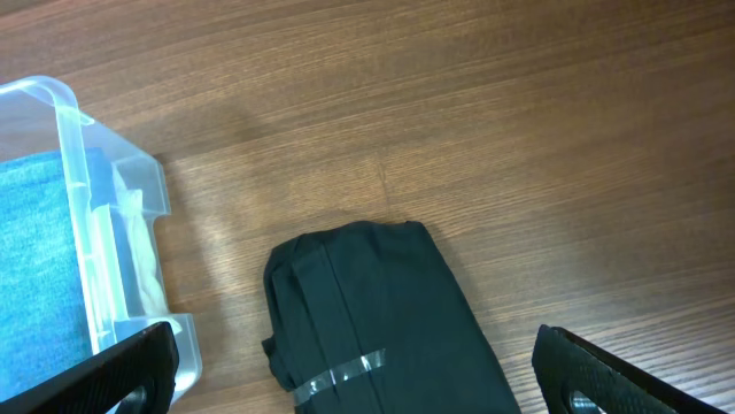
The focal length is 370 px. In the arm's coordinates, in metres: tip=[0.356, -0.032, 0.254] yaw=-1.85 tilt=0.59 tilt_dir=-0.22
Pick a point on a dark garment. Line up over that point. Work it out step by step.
Dark garment: at (363, 292)
Going straight down, the gripper lands at: (374, 288)
Error right in the image ≈ -0.008 m
Error up in the image ≈ -0.003 m
Image right, in the arm's axes = (cos(yaw), sin(yaw)) = (cos(-1.85), sin(-1.85)) = (-0.276, -0.961)
Image up, in the arm's axes = (-sin(yaw), cos(yaw)) = (0.961, -0.276)
Move = error right · image right + error up · image up = -0.008 · (-0.276, -0.961) + (-0.003) · (0.961, -0.276) = (-0.001, 0.009) m
Target = tip + move = (0.356, -0.032) + (-0.001, 0.009) = (0.355, -0.023) m
Length of the move = √((-0.001)² + 0.009²) = 0.009 m
Already lined up (within 0.02 m)? 0.009 < 0.02, so yes
